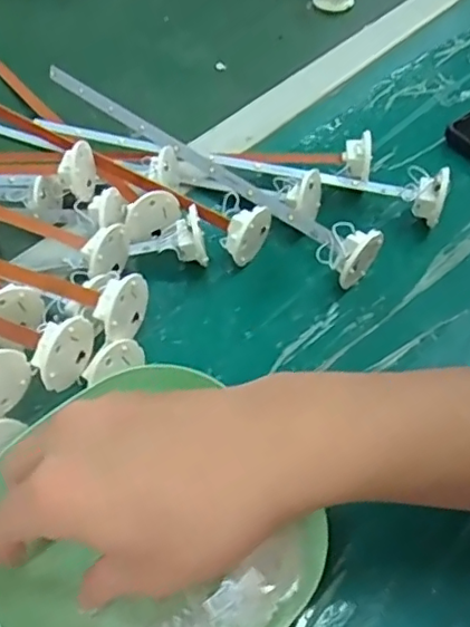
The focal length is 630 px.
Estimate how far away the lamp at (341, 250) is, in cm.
44.1
